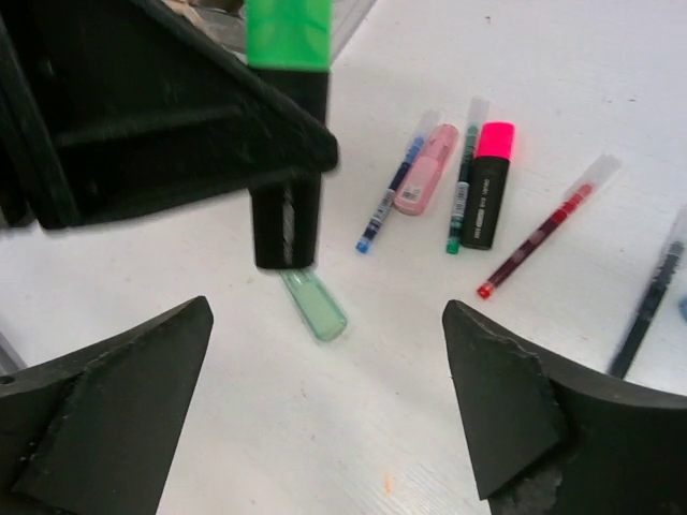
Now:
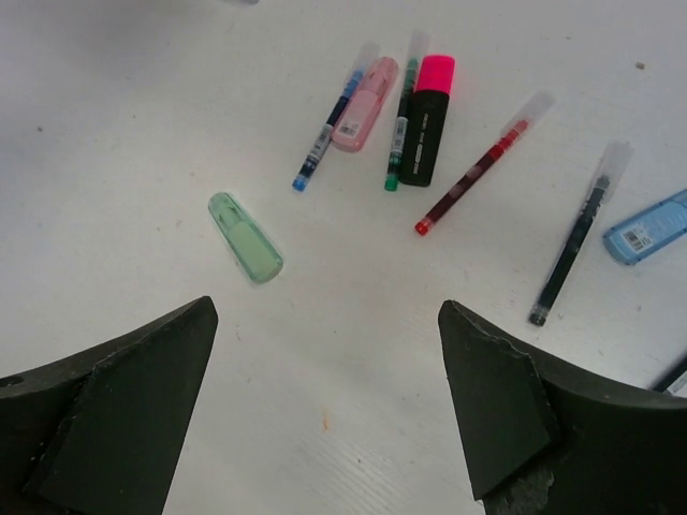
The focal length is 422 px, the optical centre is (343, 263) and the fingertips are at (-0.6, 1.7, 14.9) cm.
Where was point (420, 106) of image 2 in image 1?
[480, 172]
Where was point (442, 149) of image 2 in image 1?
[503, 213]
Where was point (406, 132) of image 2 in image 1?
[467, 197]
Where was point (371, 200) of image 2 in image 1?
[433, 262]
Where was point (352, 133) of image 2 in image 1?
[414, 198]
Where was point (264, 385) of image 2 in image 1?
[328, 443]
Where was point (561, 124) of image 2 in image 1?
[629, 188]
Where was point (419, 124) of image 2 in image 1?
[479, 190]
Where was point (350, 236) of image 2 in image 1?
[412, 298]
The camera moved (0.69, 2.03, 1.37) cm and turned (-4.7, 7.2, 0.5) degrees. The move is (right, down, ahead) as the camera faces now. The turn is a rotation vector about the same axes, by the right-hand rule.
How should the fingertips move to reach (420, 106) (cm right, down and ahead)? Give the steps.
Same point in image 1: (480, 172)
Lens distortion: small
Without the rotation = (480, 172) rotated by (4.7, -7.2, -0.5) degrees = (425, 138)
Parallax in y = 138 − 106 = 32 px
Pixels from centre = 138 − 263 = -125 px
Depth = (focal length × move down − pixels from centre × move ahead) ÷ parallax = (422 × 2.03 − (-125) × 1.37) ÷ 32 = (856.66 − (-171.25)) ÷ 32 = 1027.91 ÷ 32 = 32.1 cm
Right of the camera = (x − centre x) × depth ÷ focal length = (420 − 343) × 32.1 ÷ 422 = 5.9 cm
Down from the camera = (y − centre y) × depth ÷ focal length = (106 − 263) × 32.1 ÷ 422 = -11.9 cm
Offset = (right, down, depth) − fingertips = (5.9, -11.9, 32.1) − (-0.6, 1.7, 14.9) = (6.5, -13.6, 17.2) cm
Would the fingertips close on that exact spot? no
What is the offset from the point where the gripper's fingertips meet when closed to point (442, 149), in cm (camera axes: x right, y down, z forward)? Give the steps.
Same point in image 1: (503, 213)
Lens distortion: small
Without the rotation = (503, 213) rotated by (4.7, -7.2, -0.5) degrees = (446, 179)
Parallax in y = 179 − 149 = 30 px
Pixels from centre = 179 − 263 = -84 px
Depth = (focal length × move down − pixels from centre × move ahead) ÷ parallax = (422 × 2.03 − (-84) × 1.37) ÷ 30 = (856.66 − (-115.08)) ÷ 30 = 971.74 ÷ 30 = 32.4 cm
Right of the camera = (x − centre x) × depth ÷ focal length = (442 − 343) × 32.4 ÷ 422 = 7.6 cm
Down from the camera = (y − centre y) × depth ÷ focal length = (149 − 263) × 32.4 ÷ 422 = -8.8 cm
Offset = (right, down, depth) − fingertips = (7.6, -8.8, 32.4) − (-0.6, 1.7, 14.9) = (8.2, -10.5, 17.5) cm
Would the fingertips close on that exact spot? no
